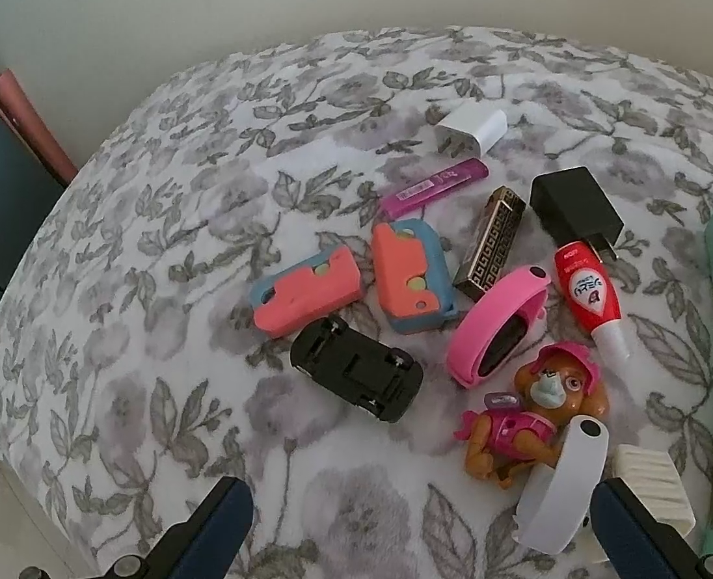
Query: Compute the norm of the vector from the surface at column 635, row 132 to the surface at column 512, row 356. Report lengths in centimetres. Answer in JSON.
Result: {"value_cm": 25.7}
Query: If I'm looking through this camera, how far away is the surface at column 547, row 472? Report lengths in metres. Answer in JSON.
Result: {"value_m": 0.139}
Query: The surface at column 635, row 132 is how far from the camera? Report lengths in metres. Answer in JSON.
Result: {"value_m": 0.277}
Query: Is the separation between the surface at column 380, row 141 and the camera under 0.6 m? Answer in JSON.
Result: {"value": true}
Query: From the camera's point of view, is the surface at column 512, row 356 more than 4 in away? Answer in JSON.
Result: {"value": true}
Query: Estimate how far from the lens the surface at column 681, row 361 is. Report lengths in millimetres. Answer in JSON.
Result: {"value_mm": 171}
